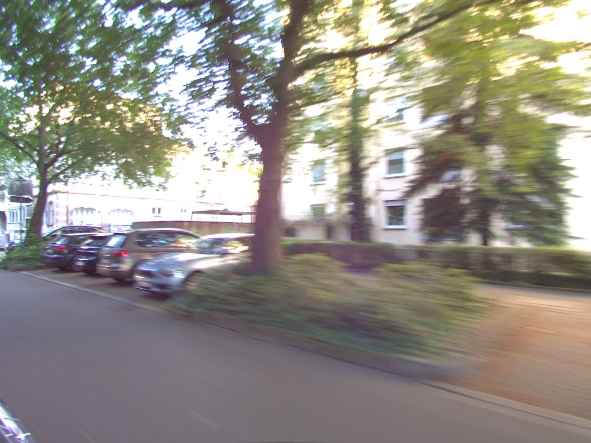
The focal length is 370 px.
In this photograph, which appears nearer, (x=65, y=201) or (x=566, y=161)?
(x=566, y=161)

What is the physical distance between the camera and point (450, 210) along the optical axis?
12.8 meters

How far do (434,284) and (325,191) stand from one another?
25.3ft

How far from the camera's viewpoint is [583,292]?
8286mm

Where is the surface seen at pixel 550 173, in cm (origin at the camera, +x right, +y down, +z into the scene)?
(756, -138, 1118)

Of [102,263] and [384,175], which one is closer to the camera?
[102,263]

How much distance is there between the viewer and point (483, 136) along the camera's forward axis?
13.2 metres

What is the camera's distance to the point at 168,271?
799 centimetres

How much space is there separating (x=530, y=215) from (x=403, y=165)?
9035 millimetres

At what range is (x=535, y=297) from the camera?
7.91 meters

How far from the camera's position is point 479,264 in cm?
1004

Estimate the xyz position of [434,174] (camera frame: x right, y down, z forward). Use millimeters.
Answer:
(4717, -1546, 12617)

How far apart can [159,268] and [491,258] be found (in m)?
8.34

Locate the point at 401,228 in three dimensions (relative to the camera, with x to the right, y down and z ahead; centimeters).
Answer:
(567, 38, 1993)

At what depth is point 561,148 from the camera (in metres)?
11.4

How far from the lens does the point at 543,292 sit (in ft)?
27.6

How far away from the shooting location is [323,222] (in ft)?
43.9

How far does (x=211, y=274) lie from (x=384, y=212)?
14.1 metres

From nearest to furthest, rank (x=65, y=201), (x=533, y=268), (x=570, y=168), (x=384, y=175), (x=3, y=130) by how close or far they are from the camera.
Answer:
(x=533, y=268) → (x=570, y=168) → (x=3, y=130) → (x=384, y=175) → (x=65, y=201)

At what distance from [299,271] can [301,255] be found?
0.32m

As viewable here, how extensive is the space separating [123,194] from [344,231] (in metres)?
22.3

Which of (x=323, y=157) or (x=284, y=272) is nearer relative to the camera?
(x=284, y=272)

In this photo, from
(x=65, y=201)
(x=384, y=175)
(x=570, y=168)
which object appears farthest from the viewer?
(x=65, y=201)
